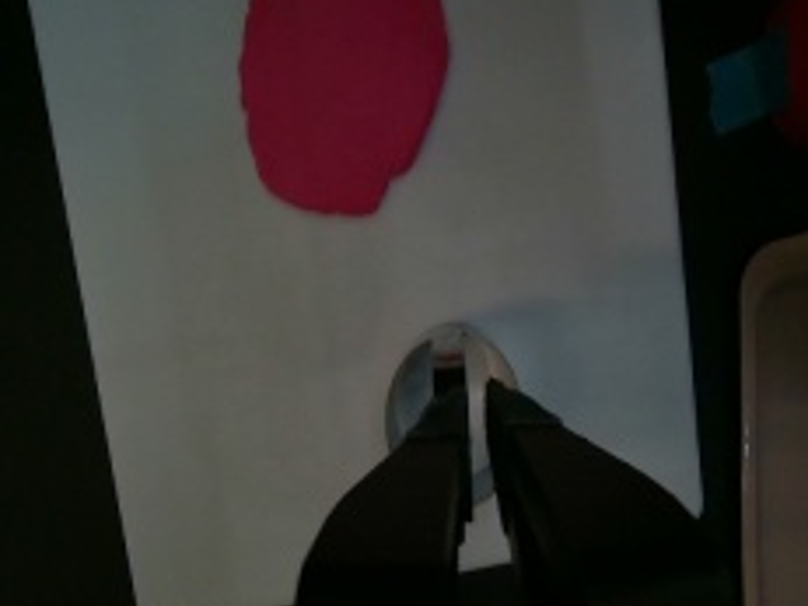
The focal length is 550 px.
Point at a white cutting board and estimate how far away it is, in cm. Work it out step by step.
Pixel: (246, 345)
Endpoints: (77, 268), (669, 162)
Span in the image = √((669 − 77)² + (268 − 162)²) = 601 px
Physical span ≈ 27.3 cm
Distance = focal length × physical span / span in the image = 550 × 27.3 / 601 = 25.0 cm
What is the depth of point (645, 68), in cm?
24.1
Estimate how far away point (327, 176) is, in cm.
24.5
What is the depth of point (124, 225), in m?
0.249
